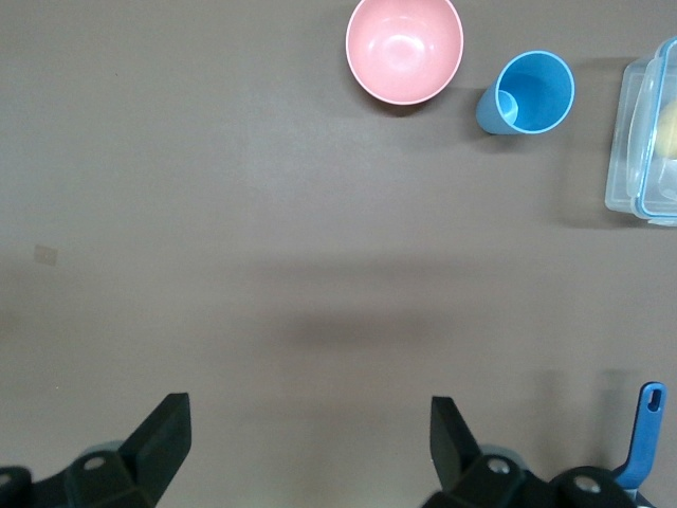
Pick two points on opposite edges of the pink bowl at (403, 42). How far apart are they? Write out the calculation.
Actual size: about 13.5 cm
Edges: (346, 52), (461, 52)
Size in the image = 461 - 346 = 115 px
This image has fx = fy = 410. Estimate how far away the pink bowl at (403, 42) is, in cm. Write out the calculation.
Distance from the camera = focal length * actual size / size in the image = 410 * 13.5 / 115 = 48.1 cm
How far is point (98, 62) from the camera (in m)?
0.519
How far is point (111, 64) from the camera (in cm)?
52.0
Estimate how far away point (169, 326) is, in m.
0.573
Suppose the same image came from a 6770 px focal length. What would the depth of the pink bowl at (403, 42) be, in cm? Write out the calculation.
Distance from the camera = focal length * actual size / size in the image = 6770 * 13.5 / 115 = 794.7 cm
